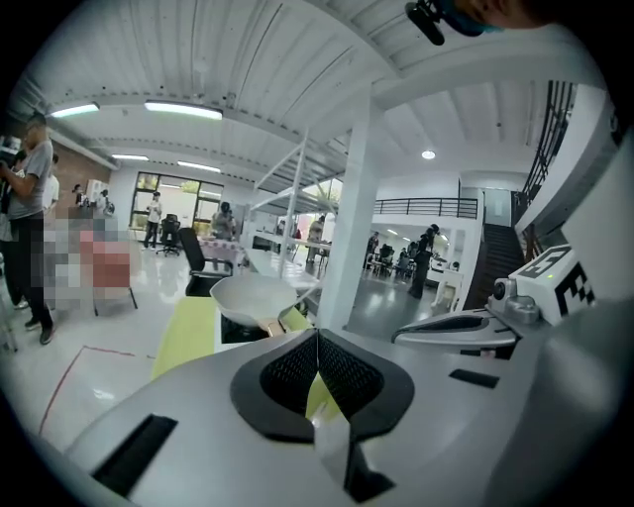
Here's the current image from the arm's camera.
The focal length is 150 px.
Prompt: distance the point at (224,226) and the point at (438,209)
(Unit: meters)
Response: about 6.73 m

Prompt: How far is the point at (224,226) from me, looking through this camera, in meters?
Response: about 2.63 m

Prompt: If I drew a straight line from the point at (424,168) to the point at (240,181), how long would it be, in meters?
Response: about 6.95 m

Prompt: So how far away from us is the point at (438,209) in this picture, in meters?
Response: about 4.56 m

